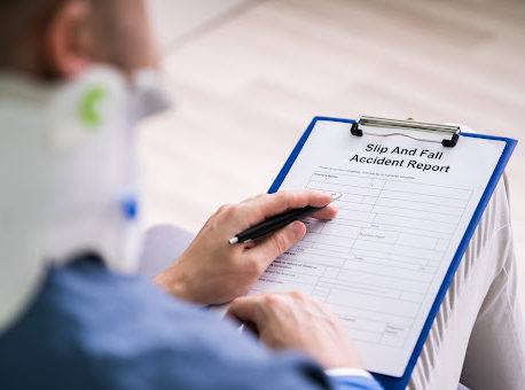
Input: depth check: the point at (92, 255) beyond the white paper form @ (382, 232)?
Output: No
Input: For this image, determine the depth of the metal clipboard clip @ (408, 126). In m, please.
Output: Close to 1.397 meters.
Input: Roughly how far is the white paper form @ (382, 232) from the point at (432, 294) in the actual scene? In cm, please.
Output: They're about 10.8 centimeters apart.
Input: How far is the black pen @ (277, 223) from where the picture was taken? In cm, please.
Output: Around 128.5 centimeters.
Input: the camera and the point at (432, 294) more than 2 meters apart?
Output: No
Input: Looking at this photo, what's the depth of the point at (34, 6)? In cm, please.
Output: It's roughly 85.7 centimeters from the lens.
